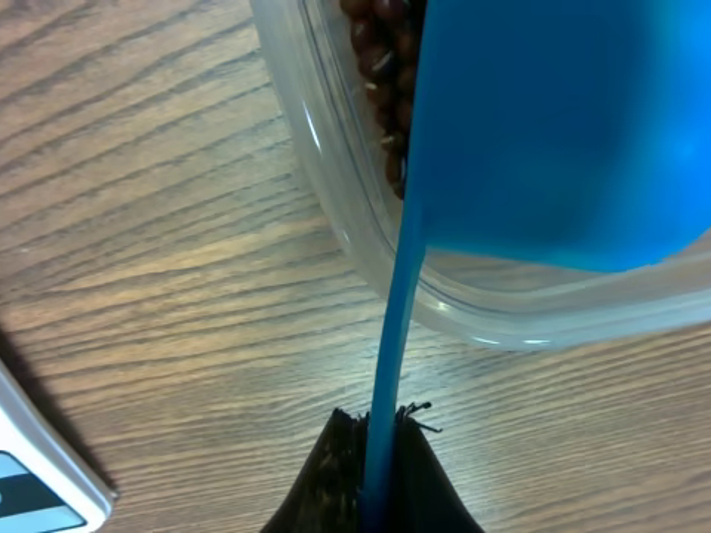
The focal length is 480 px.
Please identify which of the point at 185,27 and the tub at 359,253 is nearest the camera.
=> point at 185,27
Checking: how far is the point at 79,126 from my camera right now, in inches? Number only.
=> 6.2
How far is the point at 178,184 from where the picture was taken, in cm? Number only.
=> 16.4
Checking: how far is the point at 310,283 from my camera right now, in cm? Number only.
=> 17.7
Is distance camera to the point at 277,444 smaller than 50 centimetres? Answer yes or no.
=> yes
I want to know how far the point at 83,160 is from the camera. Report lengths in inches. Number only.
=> 6.4
